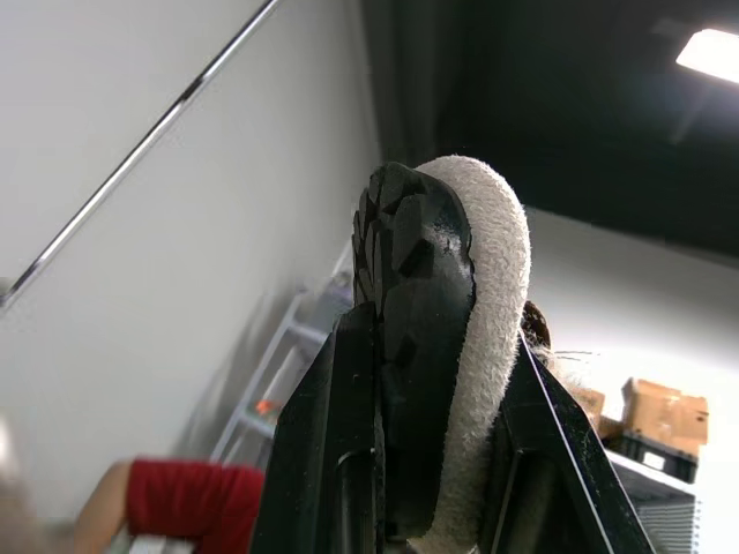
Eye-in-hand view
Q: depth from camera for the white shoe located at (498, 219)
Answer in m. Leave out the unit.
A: 0.068
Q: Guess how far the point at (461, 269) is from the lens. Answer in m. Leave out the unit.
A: 0.065
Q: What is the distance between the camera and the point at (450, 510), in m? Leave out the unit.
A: 0.064
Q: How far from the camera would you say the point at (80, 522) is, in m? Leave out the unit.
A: 0.862
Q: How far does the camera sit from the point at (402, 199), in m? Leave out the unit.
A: 0.083
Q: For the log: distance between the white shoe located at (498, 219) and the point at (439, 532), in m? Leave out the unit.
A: 0.047
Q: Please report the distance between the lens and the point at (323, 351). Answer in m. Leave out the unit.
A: 0.075
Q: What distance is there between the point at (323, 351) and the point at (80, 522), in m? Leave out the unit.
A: 1.065
